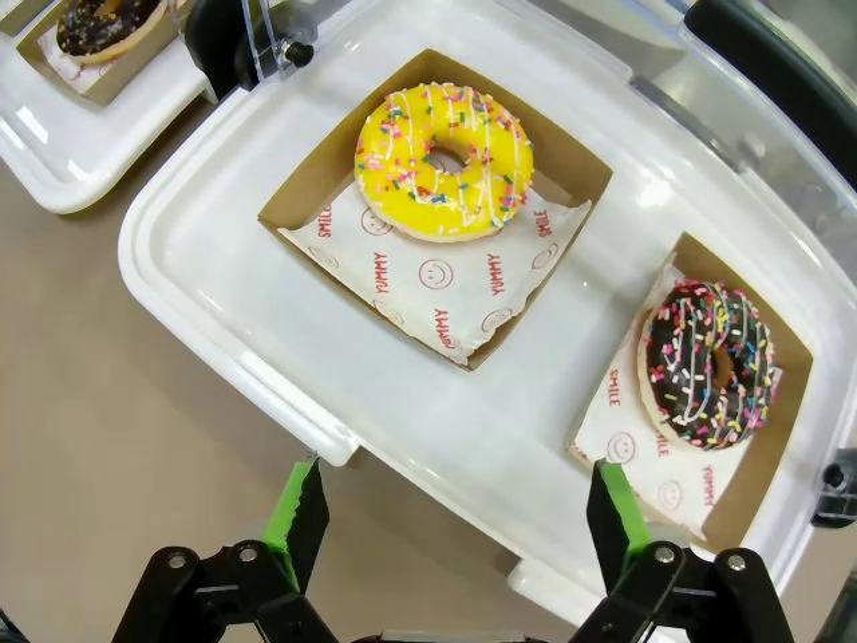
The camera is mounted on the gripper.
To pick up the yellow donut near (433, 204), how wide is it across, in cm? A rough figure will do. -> Maybe 9 cm.
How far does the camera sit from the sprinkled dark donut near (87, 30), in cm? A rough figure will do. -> Close to 23 cm.
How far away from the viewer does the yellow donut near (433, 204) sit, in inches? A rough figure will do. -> Looks like 9 in.
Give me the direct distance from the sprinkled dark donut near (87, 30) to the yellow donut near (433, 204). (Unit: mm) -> It comes to 291 mm.
